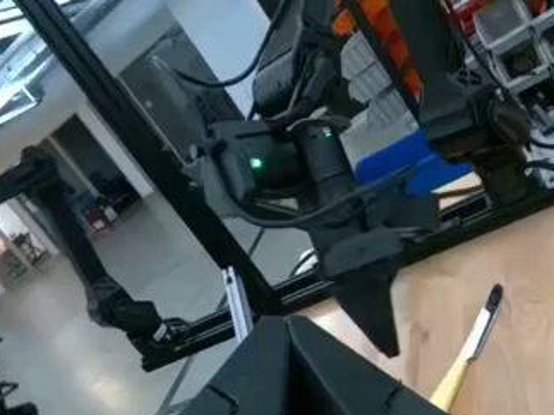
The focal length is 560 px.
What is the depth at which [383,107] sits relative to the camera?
9.563ft

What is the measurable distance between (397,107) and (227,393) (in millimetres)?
2891

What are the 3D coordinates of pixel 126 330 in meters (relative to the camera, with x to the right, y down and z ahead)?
(-0.262, 0.212, 0.926)

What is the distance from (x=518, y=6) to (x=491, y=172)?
1.709 metres

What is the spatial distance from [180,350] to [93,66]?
483 mm

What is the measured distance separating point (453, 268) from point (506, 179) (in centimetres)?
11.8

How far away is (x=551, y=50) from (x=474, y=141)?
1.774 metres

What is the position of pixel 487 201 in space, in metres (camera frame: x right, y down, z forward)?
(0.255, -0.006, 0.702)

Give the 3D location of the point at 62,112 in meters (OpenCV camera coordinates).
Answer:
(-1.951, -0.862, 4.921)

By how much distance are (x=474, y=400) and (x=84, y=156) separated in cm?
496.3

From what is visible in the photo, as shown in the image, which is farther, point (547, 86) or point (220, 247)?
point (547, 86)

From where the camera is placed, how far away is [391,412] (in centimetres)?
6.6

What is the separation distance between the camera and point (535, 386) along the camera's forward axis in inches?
17.79

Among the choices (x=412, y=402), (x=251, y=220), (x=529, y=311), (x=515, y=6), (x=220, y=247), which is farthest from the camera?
(x=515, y=6)

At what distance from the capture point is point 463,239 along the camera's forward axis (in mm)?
702

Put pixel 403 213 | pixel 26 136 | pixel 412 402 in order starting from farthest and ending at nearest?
pixel 26 136 → pixel 403 213 → pixel 412 402

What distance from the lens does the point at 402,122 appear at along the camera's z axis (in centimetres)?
289.7

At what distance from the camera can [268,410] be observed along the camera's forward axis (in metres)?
0.066

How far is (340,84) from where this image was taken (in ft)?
1.586

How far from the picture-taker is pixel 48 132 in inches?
193.92

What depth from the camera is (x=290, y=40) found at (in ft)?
1.651

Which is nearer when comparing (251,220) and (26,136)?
(251,220)

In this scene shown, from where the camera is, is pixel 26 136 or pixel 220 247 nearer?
pixel 220 247
